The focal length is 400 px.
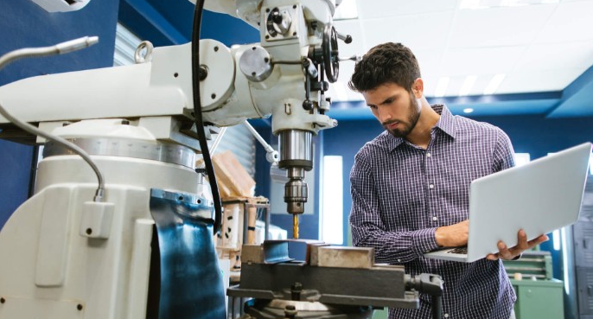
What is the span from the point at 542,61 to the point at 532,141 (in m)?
1.65

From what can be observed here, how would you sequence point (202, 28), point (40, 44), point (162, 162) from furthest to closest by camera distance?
point (202, 28) → point (40, 44) → point (162, 162)

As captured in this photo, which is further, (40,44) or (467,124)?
(40,44)

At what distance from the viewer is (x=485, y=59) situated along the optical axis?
11.9 feet

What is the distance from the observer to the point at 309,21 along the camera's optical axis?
0.84m

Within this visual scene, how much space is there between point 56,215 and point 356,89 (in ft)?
3.37

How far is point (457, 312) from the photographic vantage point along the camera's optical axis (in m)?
1.18

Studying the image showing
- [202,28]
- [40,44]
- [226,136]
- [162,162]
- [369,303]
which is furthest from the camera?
[226,136]

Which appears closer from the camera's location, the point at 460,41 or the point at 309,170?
the point at 309,170

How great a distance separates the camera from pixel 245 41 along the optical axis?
10.7 ft

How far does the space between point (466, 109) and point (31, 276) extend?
488cm

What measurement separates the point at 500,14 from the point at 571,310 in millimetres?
2789

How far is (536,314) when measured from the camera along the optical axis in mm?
3602

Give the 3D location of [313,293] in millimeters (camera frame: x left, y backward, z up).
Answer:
(-29, -684, -231)

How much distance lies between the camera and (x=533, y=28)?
305 cm

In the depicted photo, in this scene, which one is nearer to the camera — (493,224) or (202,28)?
(493,224)

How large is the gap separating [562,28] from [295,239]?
327 cm

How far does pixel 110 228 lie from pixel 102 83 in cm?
35

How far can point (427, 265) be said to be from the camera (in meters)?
1.22

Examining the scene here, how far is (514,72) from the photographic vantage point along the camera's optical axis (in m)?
3.88

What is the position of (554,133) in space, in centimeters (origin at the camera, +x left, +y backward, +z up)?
(-322, -494, 32)

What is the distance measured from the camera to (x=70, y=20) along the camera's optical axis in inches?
70.0

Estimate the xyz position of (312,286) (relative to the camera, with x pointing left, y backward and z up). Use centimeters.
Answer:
(-3, -70, -22)
